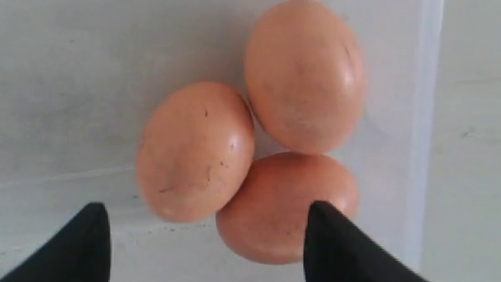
Distance the end effector must still advance to draw even with the brown egg at <261, 224>, in millimeters?
=> 38 millimetres.
how much to nudge the hand left or right for the brown egg at <261, 224>
Use millimeters.
=> 20 millimetres right.
